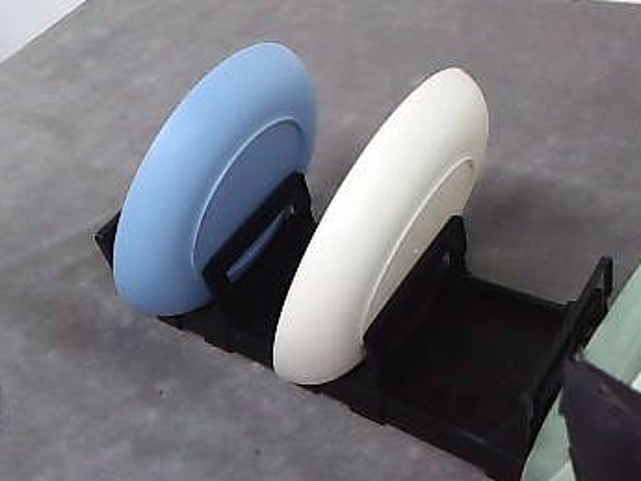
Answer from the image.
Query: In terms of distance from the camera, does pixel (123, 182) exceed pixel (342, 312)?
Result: Yep.
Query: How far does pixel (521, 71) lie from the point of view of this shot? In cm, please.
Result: ~73.5 centimeters.
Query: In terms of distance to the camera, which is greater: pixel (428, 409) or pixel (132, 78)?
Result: Pixel (132, 78).
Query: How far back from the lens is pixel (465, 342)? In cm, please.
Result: ~53.4 centimeters.
